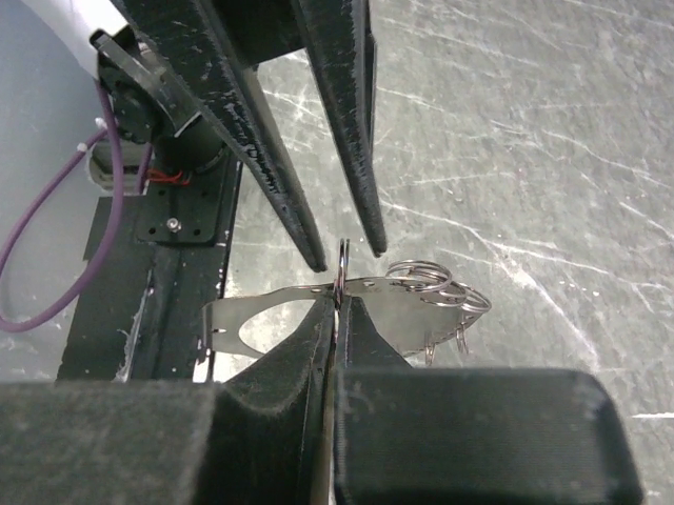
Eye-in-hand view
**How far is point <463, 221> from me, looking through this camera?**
16.5 inches

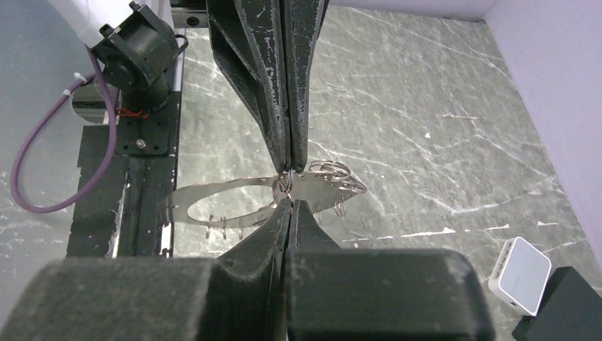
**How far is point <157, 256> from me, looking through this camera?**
15.5 inches

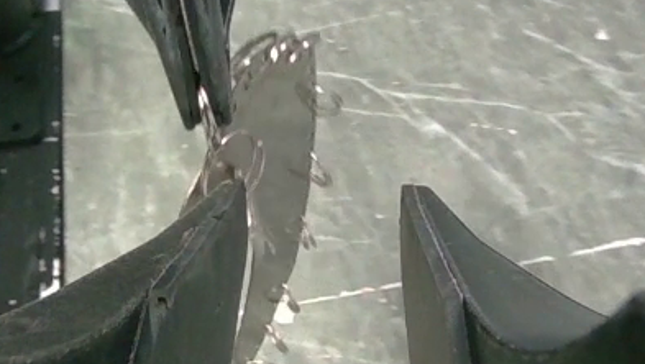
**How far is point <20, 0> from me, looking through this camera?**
19.4 inches

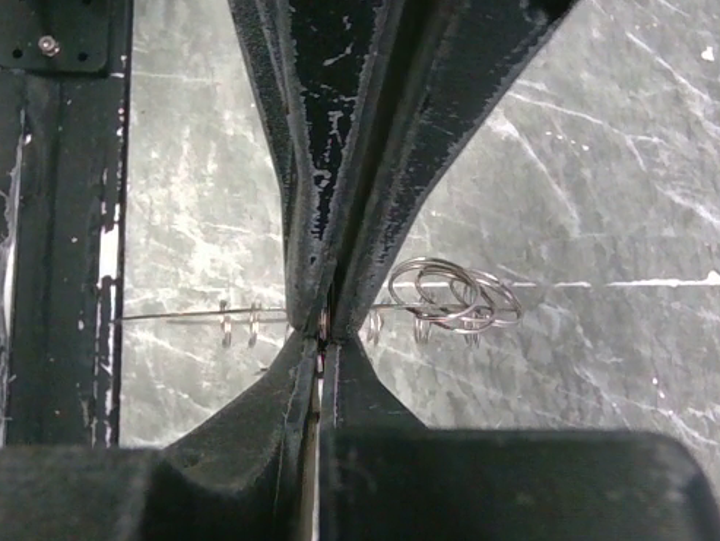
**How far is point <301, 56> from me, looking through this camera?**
3.4 inches

